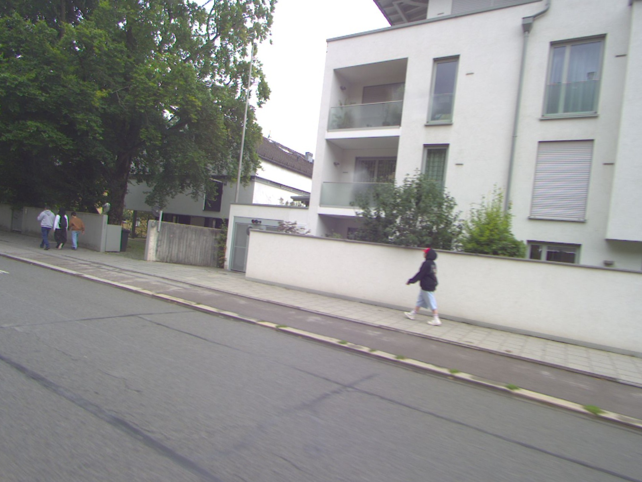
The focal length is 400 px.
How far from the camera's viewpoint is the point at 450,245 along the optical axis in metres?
11.0

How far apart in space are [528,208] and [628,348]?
516cm

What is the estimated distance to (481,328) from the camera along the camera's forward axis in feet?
28.7

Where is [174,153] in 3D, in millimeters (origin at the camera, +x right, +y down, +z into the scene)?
(-6761, -3892, 18501)

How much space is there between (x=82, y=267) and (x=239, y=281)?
16.0ft

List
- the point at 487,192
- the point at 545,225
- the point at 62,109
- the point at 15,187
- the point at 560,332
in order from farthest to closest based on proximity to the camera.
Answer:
the point at 15,187 > the point at 62,109 > the point at 487,192 > the point at 545,225 > the point at 560,332

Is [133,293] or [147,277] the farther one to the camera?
[147,277]

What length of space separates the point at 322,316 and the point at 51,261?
10.0 metres

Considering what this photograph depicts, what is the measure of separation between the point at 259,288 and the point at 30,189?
71.9 feet

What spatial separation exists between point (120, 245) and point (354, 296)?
41.5ft

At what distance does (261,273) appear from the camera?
1269cm

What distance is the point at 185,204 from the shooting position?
31.1 meters

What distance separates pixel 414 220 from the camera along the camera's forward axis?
1205cm

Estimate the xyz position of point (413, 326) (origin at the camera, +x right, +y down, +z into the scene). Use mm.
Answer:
(1961, 1731, 8263)

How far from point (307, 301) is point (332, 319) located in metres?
1.75

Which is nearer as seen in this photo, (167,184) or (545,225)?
(545,225)

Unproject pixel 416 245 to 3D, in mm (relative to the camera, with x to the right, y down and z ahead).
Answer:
(2402, 107, 9927)

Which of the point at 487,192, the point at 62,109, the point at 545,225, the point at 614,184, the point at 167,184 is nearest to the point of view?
the point at 614,184

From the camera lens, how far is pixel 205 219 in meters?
32.3

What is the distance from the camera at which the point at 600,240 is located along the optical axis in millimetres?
10896

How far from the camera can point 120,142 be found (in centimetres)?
2083

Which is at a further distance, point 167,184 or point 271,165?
point 271,165

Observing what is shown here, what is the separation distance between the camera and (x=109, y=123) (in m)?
19.9
